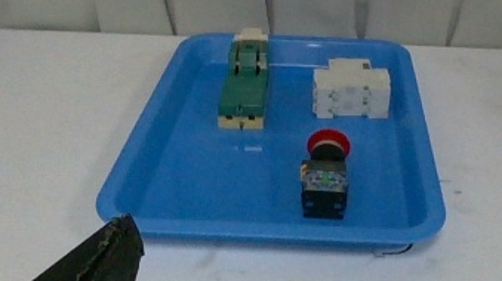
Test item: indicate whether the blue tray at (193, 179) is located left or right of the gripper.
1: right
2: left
2
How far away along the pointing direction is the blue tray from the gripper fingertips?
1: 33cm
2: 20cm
1
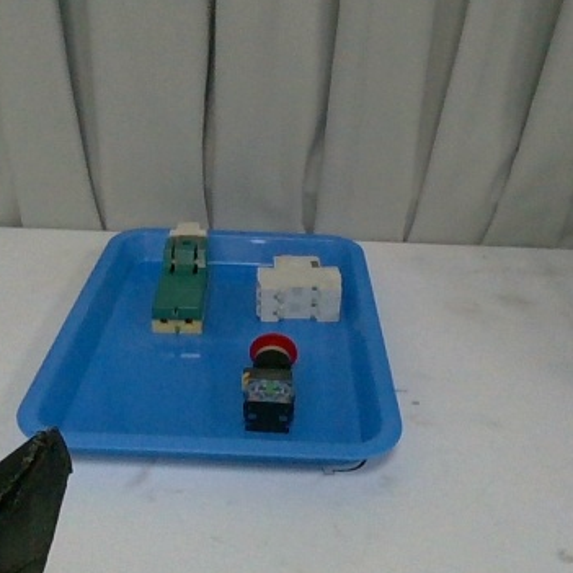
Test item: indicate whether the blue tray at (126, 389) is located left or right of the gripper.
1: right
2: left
2
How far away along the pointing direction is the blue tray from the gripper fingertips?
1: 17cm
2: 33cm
2
